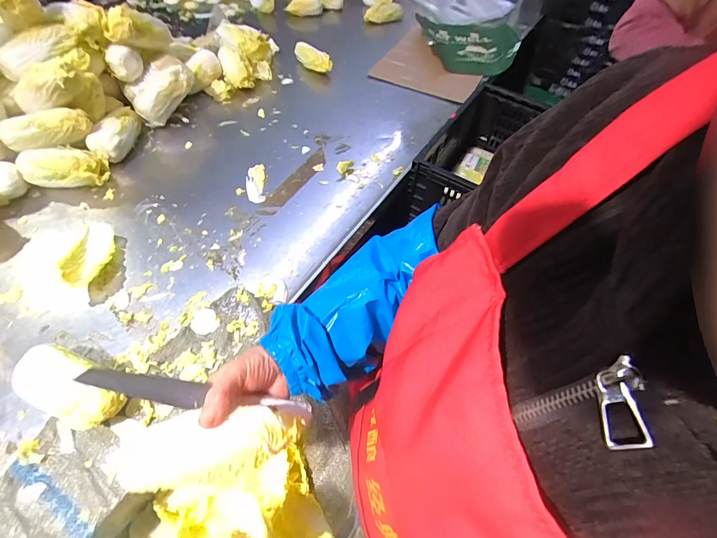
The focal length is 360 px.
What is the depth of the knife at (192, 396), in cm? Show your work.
Edge pixels: (76, 376), (310, 415)
Actual span across the view ≈ 22.0 cm
Apparent span = √((310 - 76)² + (415 - 376)²) = 237 px
Distance = focal length · actual span / apparent span = 360 · 22.0 / 237 = 33.4 cm
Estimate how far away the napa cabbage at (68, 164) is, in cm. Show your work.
Edge pixels: (17, 170), (109, 164)
Actual span across the view ≈ 17.4 cm
Apparent span = √((109 - 17)² + (170 - 164)²) = 92 px
Distance = focal length · actual span / apparent span = 360 · 17.4 / 92 = 68.1 cm
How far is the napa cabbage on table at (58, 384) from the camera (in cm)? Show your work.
Edge pixels: (19, 359), (117, 414)
Actual span across the view ≈ 15.0 cm
Apparent span = √((117 - 19)² + (414 - 359)²) = 112 px
Distance = focal length · actual span / apparent span = 360 · 15.0 / 112 = 48.2 cm
